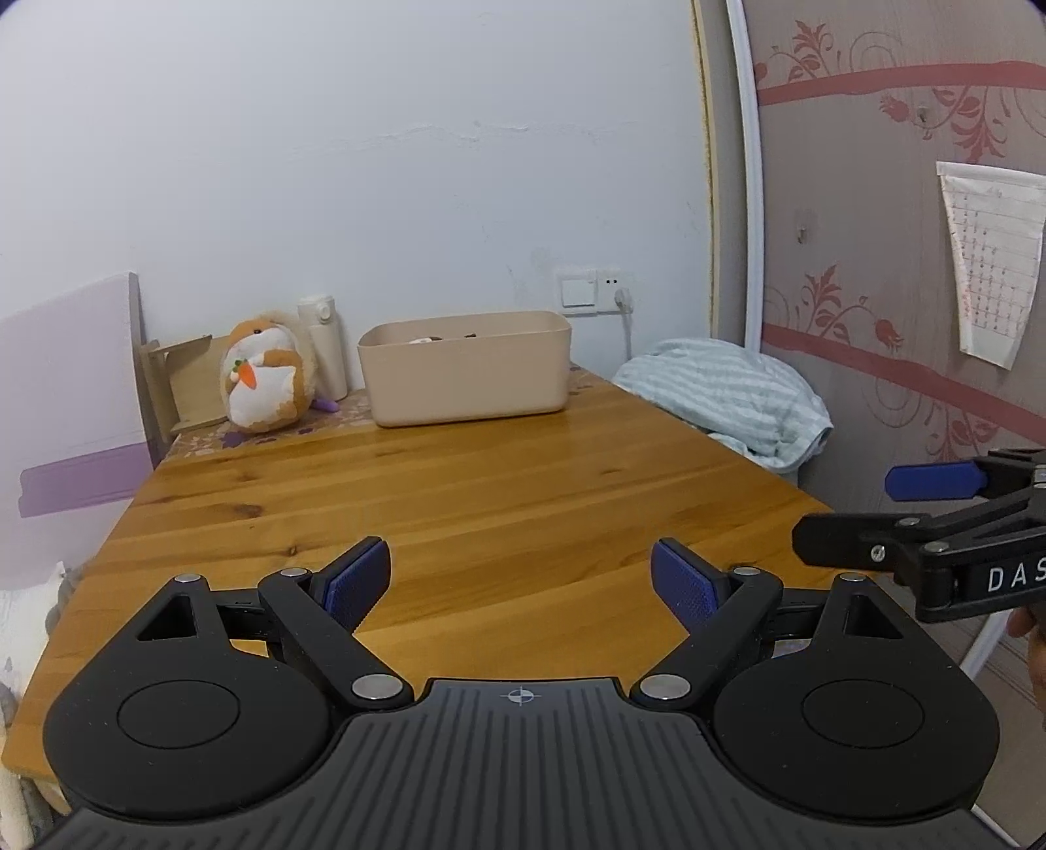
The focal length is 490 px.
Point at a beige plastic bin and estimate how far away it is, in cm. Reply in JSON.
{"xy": [510, 370], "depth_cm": 64.4}
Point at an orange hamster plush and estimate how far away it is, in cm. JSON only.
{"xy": [270, 358], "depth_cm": 64.0}
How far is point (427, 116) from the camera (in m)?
0.741
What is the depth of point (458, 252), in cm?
85.2
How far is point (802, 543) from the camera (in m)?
0.152
